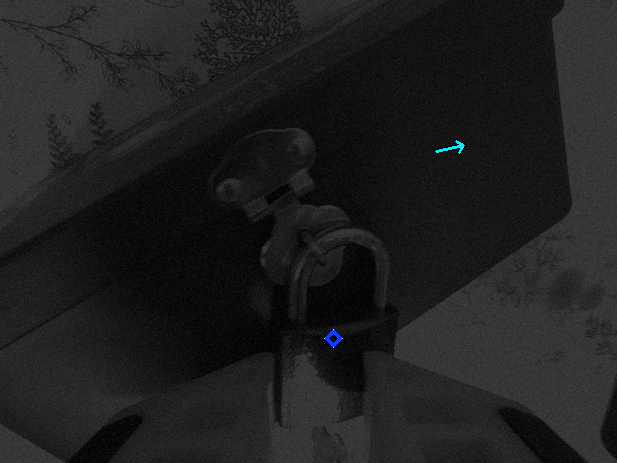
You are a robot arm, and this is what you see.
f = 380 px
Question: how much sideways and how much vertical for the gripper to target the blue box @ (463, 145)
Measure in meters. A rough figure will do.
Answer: Right 0.04 m; up 0.05 m.

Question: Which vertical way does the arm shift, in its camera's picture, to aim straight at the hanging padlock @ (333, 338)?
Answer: Up.

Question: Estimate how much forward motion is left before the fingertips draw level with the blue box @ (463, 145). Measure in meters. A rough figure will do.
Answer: 0.03 m.

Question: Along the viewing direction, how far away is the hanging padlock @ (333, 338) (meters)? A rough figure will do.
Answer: 0.09 m.

